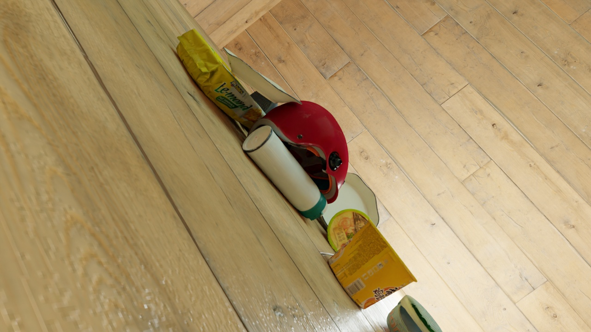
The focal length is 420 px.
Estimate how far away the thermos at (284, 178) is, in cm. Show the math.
Edges: (251, 132), (322, 212)
Actual size across the line of sight ≈ 21.4 cm
Size in pixels = √((322 − 251)² + (212 − 132)²) = 107 px
Depth = focal length × actual size ÷ size in pixels = 420 × 21.4 ÷ 107 = 84.0 cm
